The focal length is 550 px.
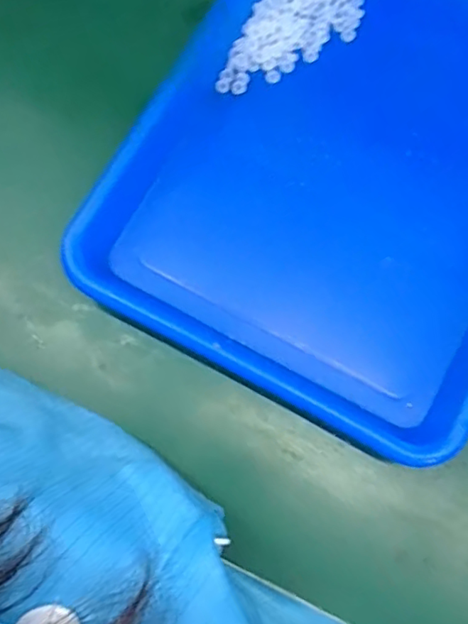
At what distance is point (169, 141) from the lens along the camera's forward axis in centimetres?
34.2

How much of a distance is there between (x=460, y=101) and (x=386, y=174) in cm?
7.1

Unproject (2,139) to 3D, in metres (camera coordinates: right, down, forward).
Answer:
(-0.157, -0.117, 0.394)

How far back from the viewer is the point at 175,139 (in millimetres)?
344

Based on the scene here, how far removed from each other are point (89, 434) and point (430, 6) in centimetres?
35.7

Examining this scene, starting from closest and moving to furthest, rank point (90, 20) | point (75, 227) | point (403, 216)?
point (75, 227) → point (403, 216) → point (90, 20)

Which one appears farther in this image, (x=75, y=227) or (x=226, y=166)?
(x=226, y=166)

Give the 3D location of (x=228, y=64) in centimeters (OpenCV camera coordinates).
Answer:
(-0.3, -15.8, 36.3)

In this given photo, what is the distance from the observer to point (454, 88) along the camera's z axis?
36.6 cm

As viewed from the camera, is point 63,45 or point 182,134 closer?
point 182,134

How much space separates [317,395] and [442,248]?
0.404ft

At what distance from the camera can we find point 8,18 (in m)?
0.397

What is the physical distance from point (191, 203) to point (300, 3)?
0.511ft

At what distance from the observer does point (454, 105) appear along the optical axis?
364 mm

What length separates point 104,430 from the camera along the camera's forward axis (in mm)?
281

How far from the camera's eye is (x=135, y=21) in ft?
1.298

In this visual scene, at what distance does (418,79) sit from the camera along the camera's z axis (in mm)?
370

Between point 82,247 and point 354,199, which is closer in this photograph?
point 82,247

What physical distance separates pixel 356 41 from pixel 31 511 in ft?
1.126

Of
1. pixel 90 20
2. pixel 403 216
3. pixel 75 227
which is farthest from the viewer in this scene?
pixel 90 20

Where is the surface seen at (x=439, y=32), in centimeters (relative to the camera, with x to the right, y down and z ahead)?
(14.0, -18.9, 37.8)

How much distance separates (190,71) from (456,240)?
19.6 centimetres

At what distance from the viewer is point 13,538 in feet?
0.611
